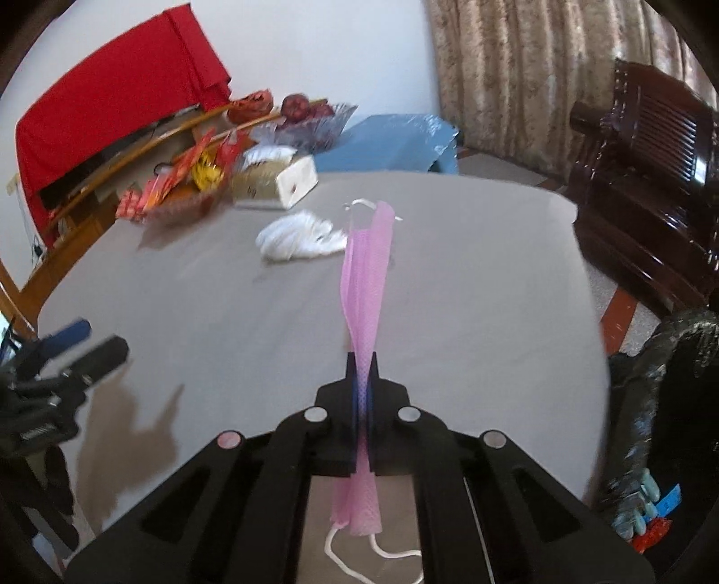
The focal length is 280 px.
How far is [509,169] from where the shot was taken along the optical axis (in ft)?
4.984

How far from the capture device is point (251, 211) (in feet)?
1.282

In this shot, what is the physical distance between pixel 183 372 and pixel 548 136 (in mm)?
2052

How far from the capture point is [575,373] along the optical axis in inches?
5.56

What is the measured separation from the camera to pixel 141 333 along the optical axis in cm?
24.2

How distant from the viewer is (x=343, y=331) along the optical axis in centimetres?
20.4

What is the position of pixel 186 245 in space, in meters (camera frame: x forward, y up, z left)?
(0.364, 0.076, 0.272)

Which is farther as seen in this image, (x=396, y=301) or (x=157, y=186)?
(x=157, y=186)

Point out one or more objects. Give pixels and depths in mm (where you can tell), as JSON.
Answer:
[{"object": "black bin bag", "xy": [665, 387]}, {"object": "pink pleated face mask", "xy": [366, 288], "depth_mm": 132}]

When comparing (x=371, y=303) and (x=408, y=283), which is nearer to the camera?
(x=371, y=303)

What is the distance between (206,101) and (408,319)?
4.473 feet

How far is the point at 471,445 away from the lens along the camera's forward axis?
0.068 metres

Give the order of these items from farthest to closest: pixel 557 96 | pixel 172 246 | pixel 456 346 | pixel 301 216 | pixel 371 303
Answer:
1. pixel 557 96
2. pixel 172 246
3. pixel 301 216
4. pixel 456 346
5. pixel 371 303

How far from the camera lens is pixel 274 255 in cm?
26.6

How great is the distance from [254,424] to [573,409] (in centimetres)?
21.0

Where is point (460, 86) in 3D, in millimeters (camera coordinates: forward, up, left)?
(1599, 1636, -780)

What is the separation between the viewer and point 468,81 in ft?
4.876

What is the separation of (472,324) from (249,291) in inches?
8.01
